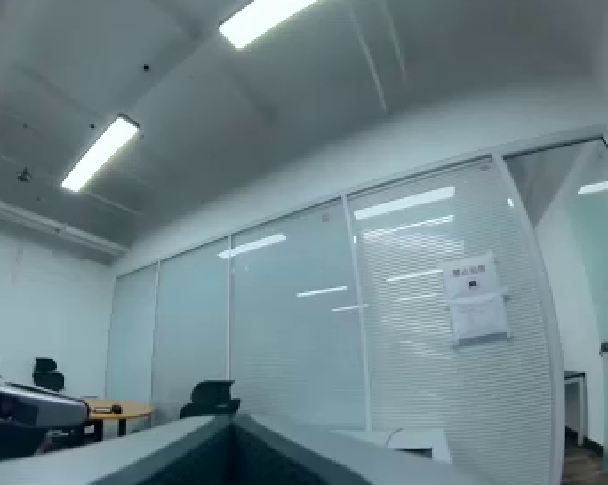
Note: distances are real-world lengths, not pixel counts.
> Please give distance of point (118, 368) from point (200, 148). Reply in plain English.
The direct distance between point (118, 368) and point (200, 148) works out to 3.01 m.
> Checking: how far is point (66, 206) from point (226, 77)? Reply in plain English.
The Euclidean distance from point (66, 206) to point (226, 77) measures 2.89 m.
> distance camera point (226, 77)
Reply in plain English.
The range from the camera to point (226, 77) is 2.41 m.
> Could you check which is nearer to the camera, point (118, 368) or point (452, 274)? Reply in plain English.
Looking at point (118, 368) and point (452, 274), the camera sits closer to point (452, 274).
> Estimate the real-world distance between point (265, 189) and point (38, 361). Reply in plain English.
Straight-line distance, point (265, 189) to point (38, 361): 3.32 m.
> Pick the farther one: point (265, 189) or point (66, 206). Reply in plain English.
Of point (265, 189) and point (66, 206), the one sitting further away is point (66, 206).
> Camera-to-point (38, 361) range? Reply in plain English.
Point (38, 361) sits 1.93 m from the camera.
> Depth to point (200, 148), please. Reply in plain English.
Along the camera's viewing axis, point (200, 148) is 3.12 m out.
